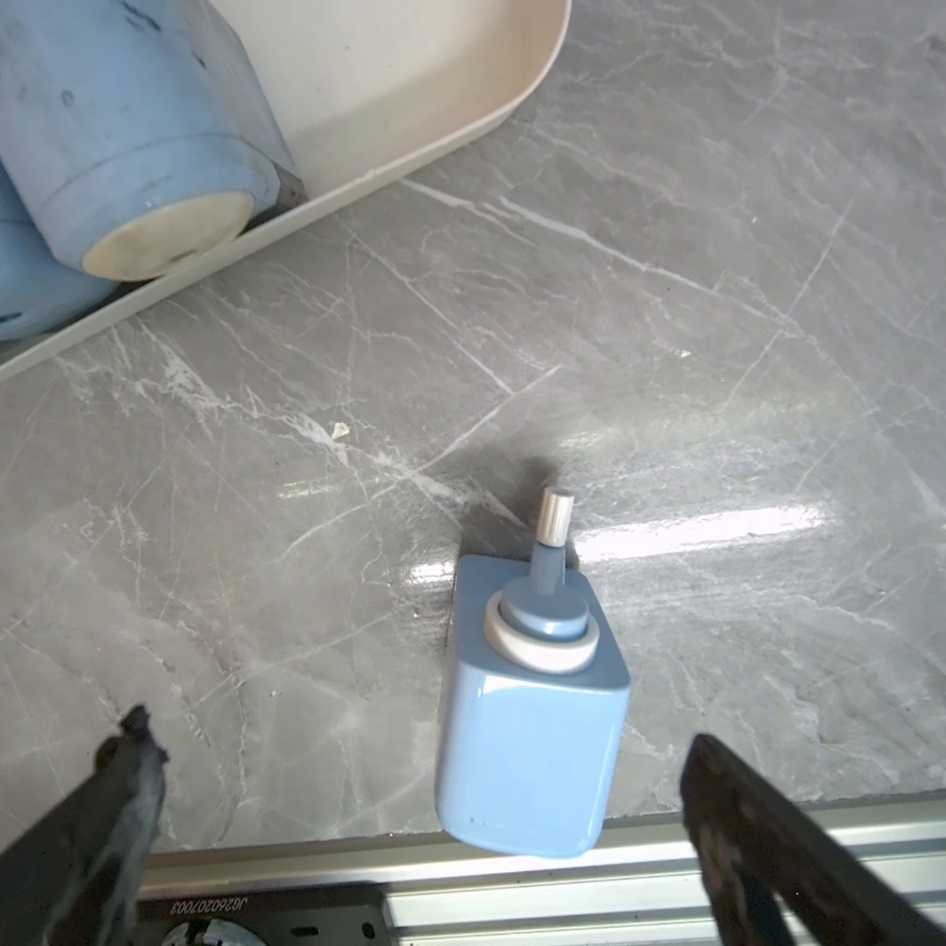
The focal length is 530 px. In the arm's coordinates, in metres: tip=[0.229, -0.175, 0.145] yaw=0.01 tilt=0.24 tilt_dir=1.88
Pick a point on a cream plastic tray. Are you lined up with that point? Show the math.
Cream plastic tray: pixel (388, 80)
Where the gripper would land: (450, 514)
Offset right in the image ≈ -0.022 m
Offset up in the image ≈ 0.148 m
Image right, in the arm's axes = (cos(yaw), sin(yaw)) = (cos(0.01), sin(0.01)) = (1.000, 0.010)
Image up, in the arm's axes = (-sin(yaw), cos(yaw)) = (-0.010, 1.000)
Move = offset right * image right + offset up * image up = -0.022 * (1.000, 0.010) + 0.148 * (-0.010, 1.000) = (-0.023, 0.148) m
Target = tip + move = (0.229, -0.175) + (-0.023, 0.148) = (0.206, -0.027) m
Distance to move = sqrt((-0.023)^2 + 0.148^2) = 0.150 m
Lined up (within 0.02 m)? 0.150 >= 0.02, so no
